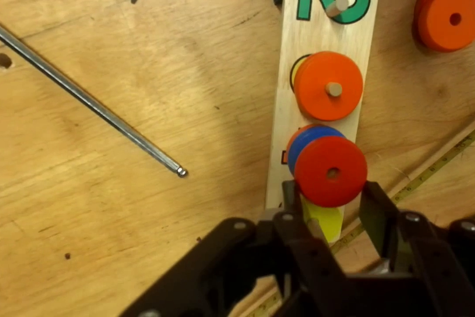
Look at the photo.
**Question:** Asked which side of the round orange block near (448, 19) the paler orange disc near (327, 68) is on, which answer would be a lie, right or left? Answer in JSON.
**Answer:** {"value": "right"}

**Question:** If the image is covered over from the top downward, is the round blue block near (309, 132) hidden before the paler orange disc? Answer in JSON.
**Answer:** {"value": "no"}

**Question:** If I nudge the paler orange disc closer to the round orange block near (448, 19), which way does it travel in the photo, right or left? Answer in JSON.
**Answer:** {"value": "right"}

**Question:** Is a small rightward camera yaw a good way to centre the board near (316, 33)? Answer in JSON.
**Answer:** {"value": "yes"}

